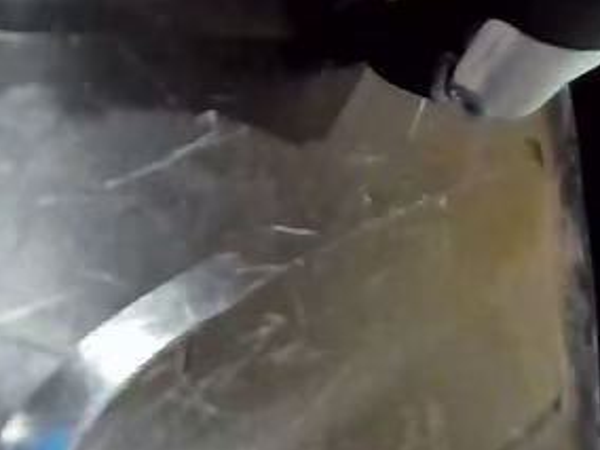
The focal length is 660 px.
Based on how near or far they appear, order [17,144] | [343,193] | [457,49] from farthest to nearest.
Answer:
[343,193]
[457,49]
[17,144]

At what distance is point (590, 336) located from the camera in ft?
0.694

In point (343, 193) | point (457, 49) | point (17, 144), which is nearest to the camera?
point (17, 144)

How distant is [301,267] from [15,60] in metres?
0.061

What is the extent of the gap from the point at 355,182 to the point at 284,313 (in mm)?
29

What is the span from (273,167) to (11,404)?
5.3cm

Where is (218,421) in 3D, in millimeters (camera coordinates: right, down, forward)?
(-13, 30, 106)

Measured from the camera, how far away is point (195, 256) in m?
0.101

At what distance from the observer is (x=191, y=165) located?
0.099m

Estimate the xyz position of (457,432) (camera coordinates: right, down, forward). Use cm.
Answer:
(3.4, 4.5, 15.8)

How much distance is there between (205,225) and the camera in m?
0.102

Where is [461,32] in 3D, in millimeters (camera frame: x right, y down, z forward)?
(23, -28, 97)

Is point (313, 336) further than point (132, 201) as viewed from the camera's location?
Yes

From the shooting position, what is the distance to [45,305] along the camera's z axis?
0.083m

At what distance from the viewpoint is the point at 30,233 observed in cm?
8.1

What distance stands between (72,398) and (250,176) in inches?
1.67

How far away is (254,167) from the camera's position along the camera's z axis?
10.8 centimetres

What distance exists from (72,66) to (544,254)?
5.68 inches

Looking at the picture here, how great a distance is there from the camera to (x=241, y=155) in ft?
0.347

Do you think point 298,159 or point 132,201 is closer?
point 132,201

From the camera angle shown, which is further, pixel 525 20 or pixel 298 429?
pixel 298 429

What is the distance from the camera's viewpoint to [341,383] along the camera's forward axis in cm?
12.8

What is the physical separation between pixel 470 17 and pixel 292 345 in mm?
61
